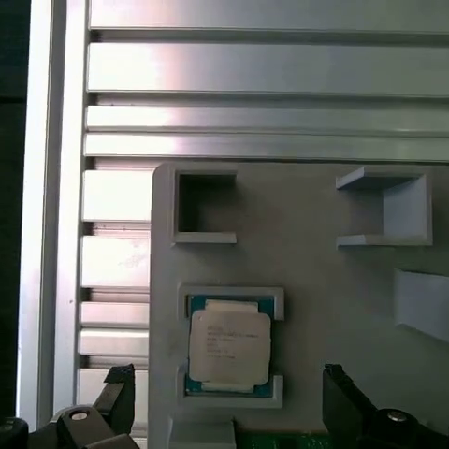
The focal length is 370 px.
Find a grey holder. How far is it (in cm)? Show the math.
Pixel: (403, 192)
Endpoints: (383, 167), (384, 245)
Size in the image = √((384 - 383)² + (245 - 167)²) = 78 px
True size ≈ 3.8 cm
Depth = focal length × true size / size in the image = 370 × 3.8 / 78 = 18.0 cm
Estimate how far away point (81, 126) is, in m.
0.226
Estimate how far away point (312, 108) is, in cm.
22.6
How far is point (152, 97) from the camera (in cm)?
22.9
